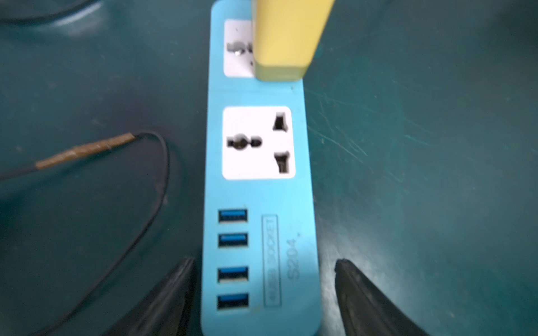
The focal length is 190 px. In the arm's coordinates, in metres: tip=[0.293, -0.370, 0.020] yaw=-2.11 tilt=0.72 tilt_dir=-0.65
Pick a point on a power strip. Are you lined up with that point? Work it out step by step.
Power strip: at (260, 266)
Where the gripper would land, going straight down: (266, 270)
Error right in the image ≈ -0.005 m
Error up in the image ≈ 0.006 m
Image right, in the arm's axes = (cos(yaw), sin(yaw)) = (cos(-2.11), sin(-2.11)) = (-0.513, -0.858)
Image up, in the arm's axes = (-sin(yaw), cos(yaw)) = (0.858, -0.513)
Move = error right × image right + error up × image up = -0.005 × (-0.513, -0.858) + 0.006 × (0.858, -0.513) = (0.008, 0.001) m
Target = tip + move = (0.293, -0.370) + (0.008, 0.001) = (0.301, -0.369) m
Distance to move = √(0.008² + 0.001²) = 0.008 m
Lined up (within 0.02 m)? 0.008 < 0.02, so yes
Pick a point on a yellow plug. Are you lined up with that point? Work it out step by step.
Yellow plug: at (288, 22)
Where the gripper would land, going straight down: (266, 270)
Error right in the image ≈ 0.003 m
Error up in the image ≈ 0.087 m
Image right, in the arm's axes = (cos(yaw), sin(yaw)) = (cos(-2.11), sin(-2.11)) = (-0.513, -0.858)
Image up, in the arm's axes = (-sin(yaw), cos(yaw)) = (0.858, -0.513)
Move = error right × image right + error up × image up = 0.003 × (-0.513, -0.858) + 0.087 × (0.858, -0.513) = (0.073, -0.047) m
Target = tip + move = (0.293, -0.370) + (0.073, -0.047) = (0.366, -0.417) m
Distance to move = √(0.073² + (-0.047)²) = 0.087 m
Lined up (within 0.02 m)? 0.087 ≥ 0.02, so no
